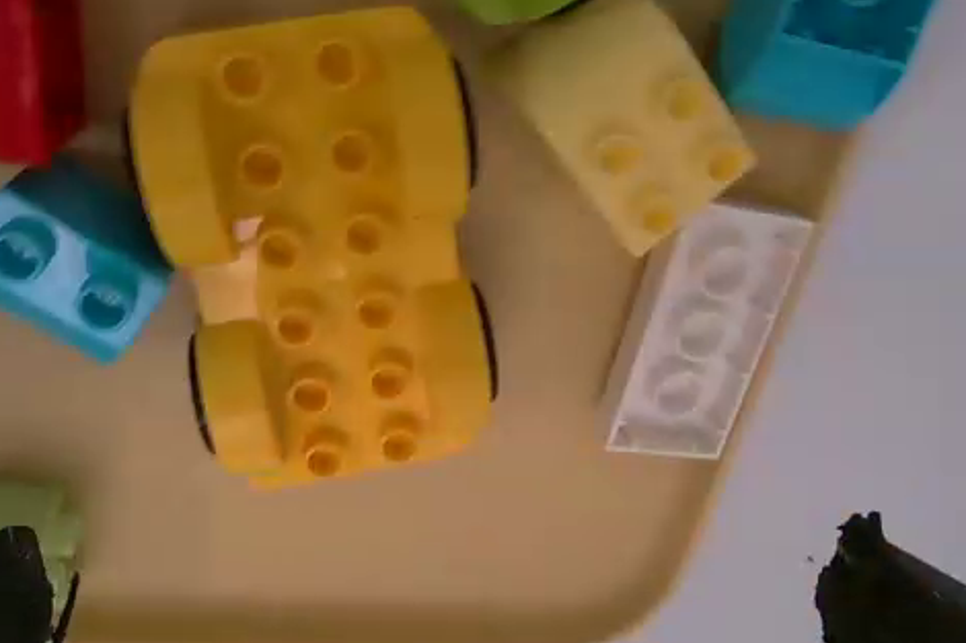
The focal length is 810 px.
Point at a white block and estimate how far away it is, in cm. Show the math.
Position in the image: (712, 294)
Opposite edges: (647, 453), (746, 207)
Span in the image = √((746 − 647)² + (453 − 207)²) = 265 px
Real span ≈ 6.4 cm
Depth = focal length × real span / span in the image = 810 × 6.4 / 265 = 19.6 cm
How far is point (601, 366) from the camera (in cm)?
20.1
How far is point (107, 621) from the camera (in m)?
0.203
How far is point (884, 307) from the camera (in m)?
0.214
